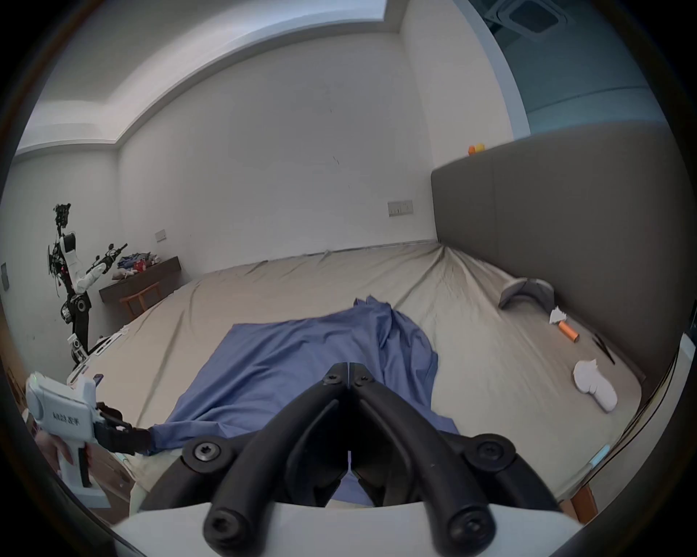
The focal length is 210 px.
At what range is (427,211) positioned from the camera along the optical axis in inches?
53.52

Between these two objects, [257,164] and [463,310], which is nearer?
[463,310]

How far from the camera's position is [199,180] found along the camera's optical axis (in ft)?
4.215

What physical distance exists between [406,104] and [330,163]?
2.399 ft

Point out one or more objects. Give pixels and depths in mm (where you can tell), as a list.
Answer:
- shirt [302, 361]: 427 mm
- white cloth [594, 385]
- grey headboard [565, 246]
- orange tube [567, 330]
- wooden bench [141, 295]

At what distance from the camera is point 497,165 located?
21.24 inches

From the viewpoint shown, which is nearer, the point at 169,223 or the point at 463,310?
the point at 463,310

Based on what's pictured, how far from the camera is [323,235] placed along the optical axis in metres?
1.444

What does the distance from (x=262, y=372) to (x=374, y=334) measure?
26.2 cm

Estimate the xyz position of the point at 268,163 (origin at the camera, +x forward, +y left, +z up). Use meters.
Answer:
(1.266, 0.577, 0.831)

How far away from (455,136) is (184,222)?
2.128m

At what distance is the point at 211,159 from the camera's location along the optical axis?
122.9 centimetres

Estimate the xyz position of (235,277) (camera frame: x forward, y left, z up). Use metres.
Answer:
(1.249, 0.757, 0.011)

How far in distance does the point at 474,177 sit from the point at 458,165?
0.162 m

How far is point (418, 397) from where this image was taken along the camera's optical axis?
0.289m

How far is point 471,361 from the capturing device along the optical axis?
0.341 metres

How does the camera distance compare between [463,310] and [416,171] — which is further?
[416,171]

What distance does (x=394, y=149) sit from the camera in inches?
48.11
